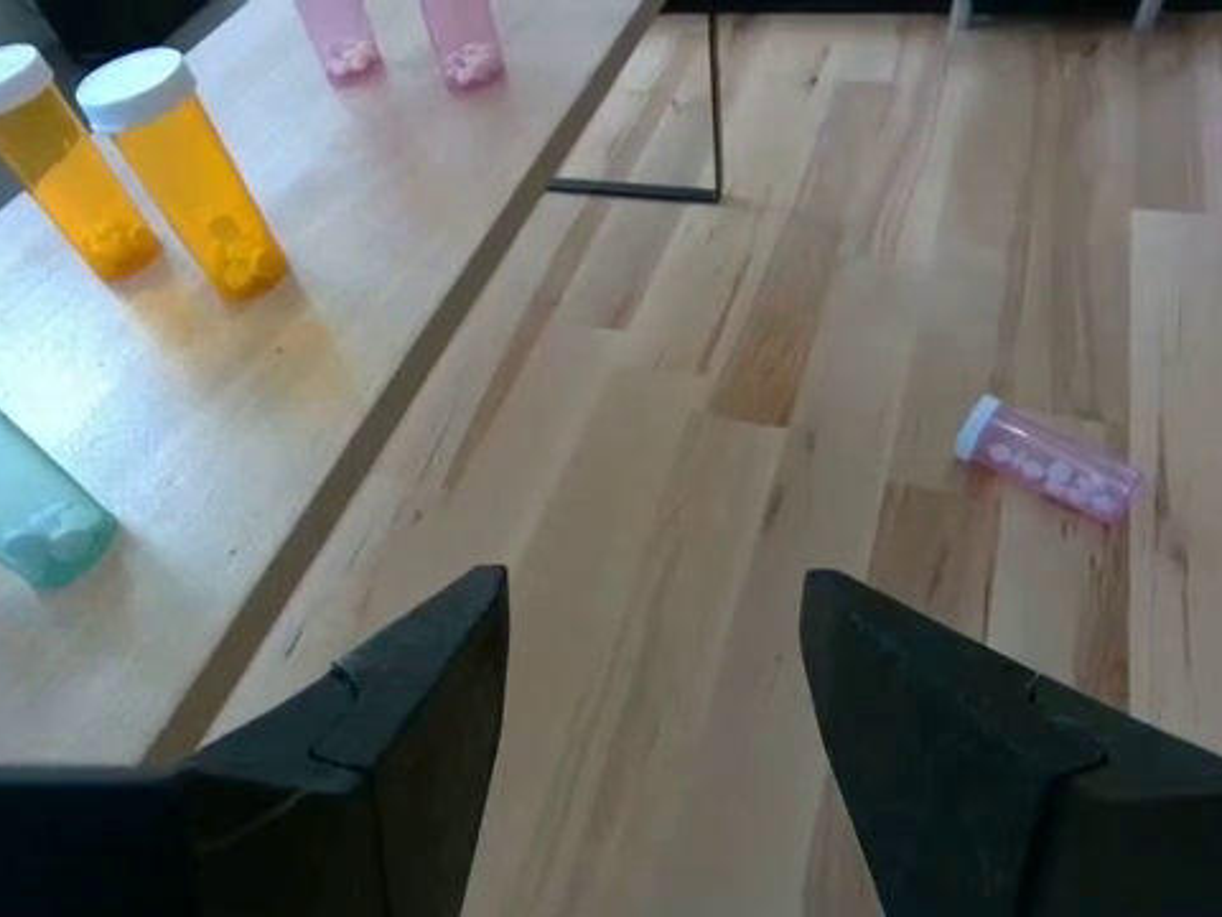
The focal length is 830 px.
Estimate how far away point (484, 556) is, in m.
0.348
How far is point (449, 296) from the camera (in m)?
0.223
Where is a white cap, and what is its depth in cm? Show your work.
Location: (141, 85)
Edges: (83, 109), (187, 68)
Span in pixels = √((187 − 83)² + (109 − 68)²) = 112 px
Real span ≈ 2.5 cm
Distance = focal length × real span ÷ span in pixels = 830 × 2.5 ÷ 112 = 18.5 cm
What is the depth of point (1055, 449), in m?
0.314
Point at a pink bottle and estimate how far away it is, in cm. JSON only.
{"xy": [1062, 469], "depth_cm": 31.3}
